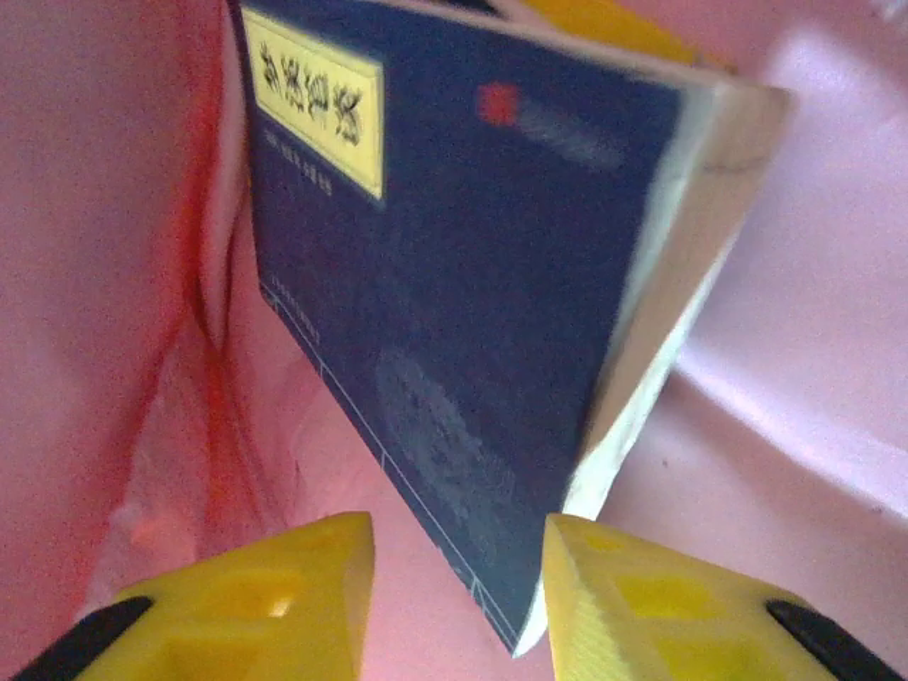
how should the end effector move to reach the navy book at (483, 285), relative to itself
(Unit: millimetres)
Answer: right: 5 mm, up: 32 mm and forward: 35 mm
